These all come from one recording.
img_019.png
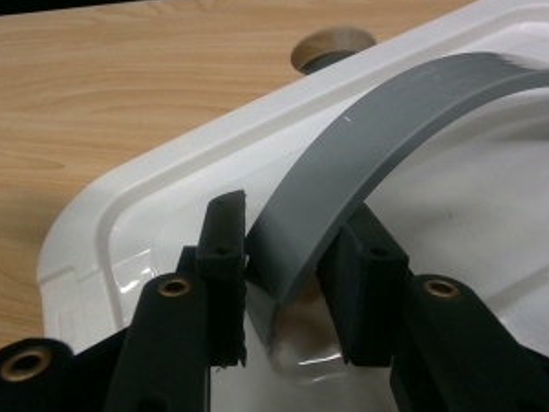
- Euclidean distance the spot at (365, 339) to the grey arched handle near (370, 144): 37 millimeters
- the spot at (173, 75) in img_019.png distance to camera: 262 millimeters
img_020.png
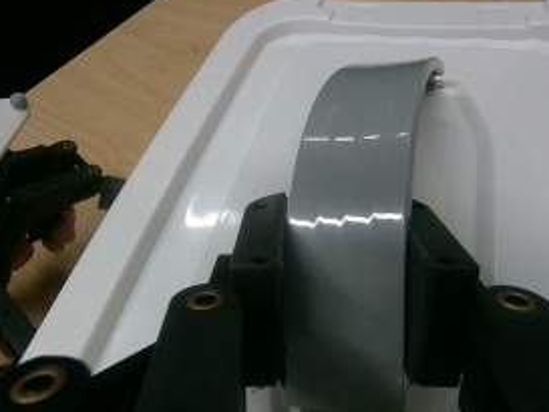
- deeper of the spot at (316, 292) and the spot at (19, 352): The spot at (19, 352)
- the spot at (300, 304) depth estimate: 88 millimeters
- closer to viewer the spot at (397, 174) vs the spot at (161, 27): The spot at (397, 174)
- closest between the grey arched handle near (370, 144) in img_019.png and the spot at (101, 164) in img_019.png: The grey arched handle near (370, 144) in img_019.png
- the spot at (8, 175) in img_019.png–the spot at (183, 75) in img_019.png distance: 127 millimeters
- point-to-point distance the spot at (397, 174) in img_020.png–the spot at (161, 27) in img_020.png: 506 millimeters
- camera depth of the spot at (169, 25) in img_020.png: 525 millimeters
